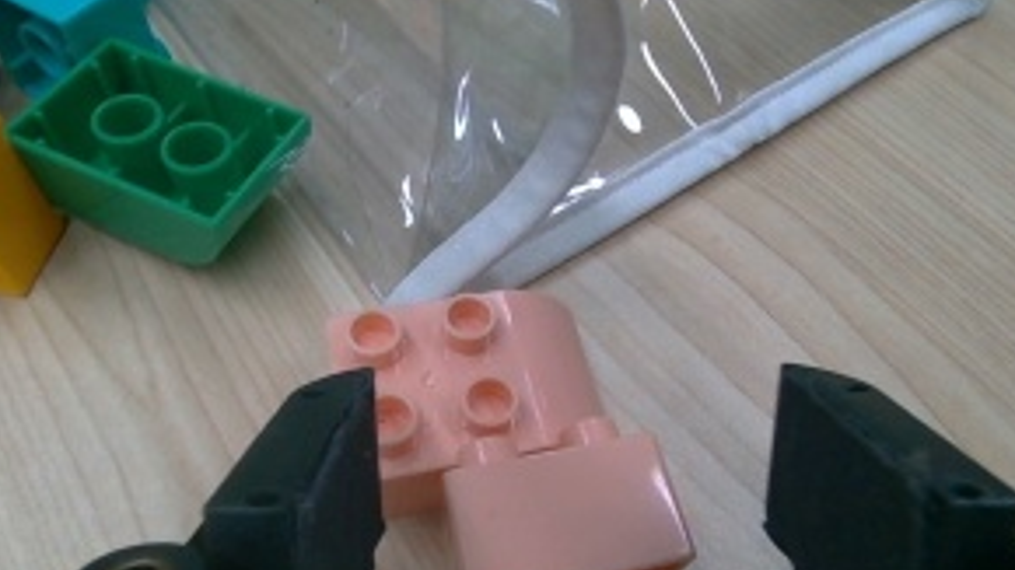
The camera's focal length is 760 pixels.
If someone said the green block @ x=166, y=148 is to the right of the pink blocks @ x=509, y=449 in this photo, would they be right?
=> no
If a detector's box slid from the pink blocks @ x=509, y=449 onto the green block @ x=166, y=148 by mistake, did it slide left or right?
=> left
